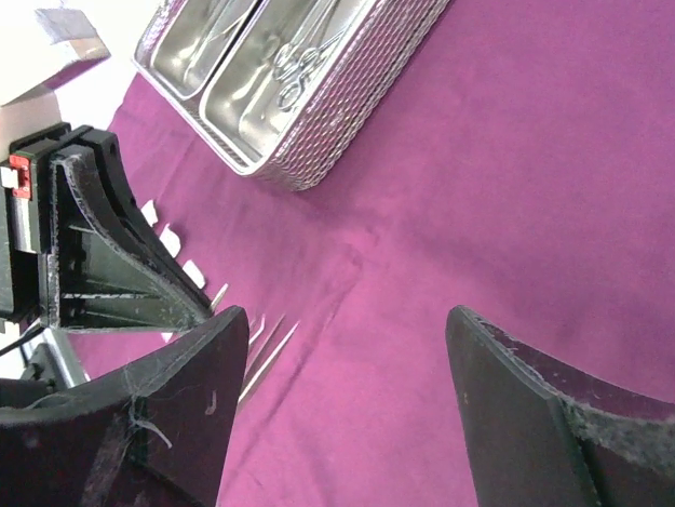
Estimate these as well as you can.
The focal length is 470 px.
What's the range from the camera to the steel tray near (351, 102)? Reply in plain English. Depth: 36.1 cm.
Estimate the distance between the camera and the surface at (329, 48). Reply in plain English. It's roughly 43.4 cm from the lens.
Is the surface at (450, 184) more remote from the camera than the surface at (253, 337)? No
Which of these two is further from the camera: the surface at (609, 27), the surface at (82, 198)? Reply in plain English. Probably the surface at (609, 27).
What distance separates the surface at (145, 179) from the camera? Reply in plain English. Estimated at 59.5 cm.
How much distance separates the camera from the surface at (312, 270)? Reply in plain English. Its depth is about 37.3 cm.
